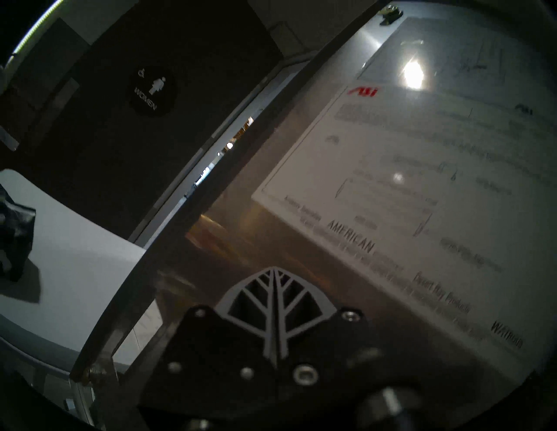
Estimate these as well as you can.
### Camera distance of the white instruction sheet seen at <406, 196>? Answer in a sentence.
In camera coordinates, the white instruction sheet seen at <406, 196> has a depth of 11.1 cm.

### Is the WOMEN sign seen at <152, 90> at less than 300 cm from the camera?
yes

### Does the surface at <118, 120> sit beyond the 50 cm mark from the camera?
yes

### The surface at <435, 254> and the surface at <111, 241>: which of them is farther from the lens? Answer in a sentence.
From the camera's viewpoint, the farther of the surface at <435, 254> and the surface at <111, 241> is the surface at <111, 241>.

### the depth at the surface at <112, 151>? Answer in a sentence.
The camera is separated from the surface at <112, 151> by 114.5 cm.

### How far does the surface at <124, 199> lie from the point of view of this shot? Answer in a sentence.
In this image, the depth of the surface at <124, 199> is roughly 127.4 cm.

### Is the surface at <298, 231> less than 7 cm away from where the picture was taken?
no

